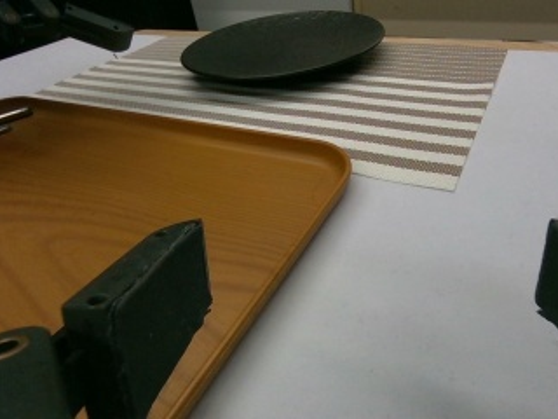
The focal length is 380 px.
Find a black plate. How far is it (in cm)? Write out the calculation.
Position in the image: (290, 44)
Opposite edges: (182, 62), (383, 29)
Apparent size = sqrt((383 - 182)^2 + (62 - 29)^2) = 204 px
Actual size: about 20.3 cm
Depth = focal length * actual size / apparent size = 380 * 20.3 / 204 = 37.8 cm
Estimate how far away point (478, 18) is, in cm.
129.5
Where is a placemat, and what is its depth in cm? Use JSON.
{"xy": [396, 107], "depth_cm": 29.6}
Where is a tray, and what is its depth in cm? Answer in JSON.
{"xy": [93, 175], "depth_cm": 25.2}
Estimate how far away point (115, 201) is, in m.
0.225
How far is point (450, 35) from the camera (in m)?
1.370
